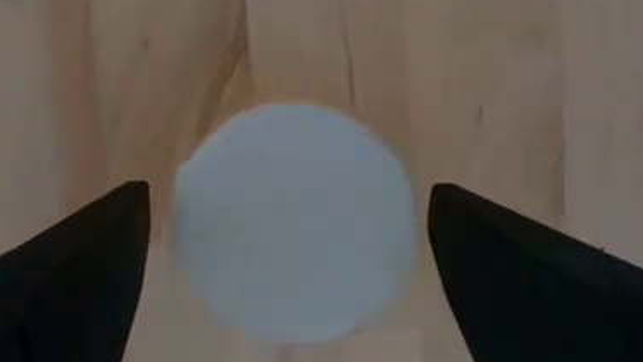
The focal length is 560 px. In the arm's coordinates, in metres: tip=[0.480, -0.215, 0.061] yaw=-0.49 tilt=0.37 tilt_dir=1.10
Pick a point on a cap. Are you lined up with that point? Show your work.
Cap: pixel (292, 221)
Spot straight below the gripper: (299, 214)
Offset right in the image ≈ -0.002 m
Offset up in the image ≈ 0.000 m
Image right, in the arm's axes = (cos(yaw), sin(yaw)) = (cos(-0.49), sin(-0.49)) = (0.882, -0.471)
Image up, in the arm's axes = (-sin(yaw), cos(yaw)) = (0.471, 0.882)
Move = offset right × image right + offset up × image up = -0.002 × (0.882, -0.471) + 0.000 × (0.471, 0.882) = (-0.002, 0.001) m
New position = tip + move = (0.480, -0.215) + (-0.002, 0.001) = (0.478, -0.214) m
Distance to move = √((-0.002)² + 0.001²) = 0.002 m
Lined up (within 0.02 m)? 0.002 < 0.02, so yes
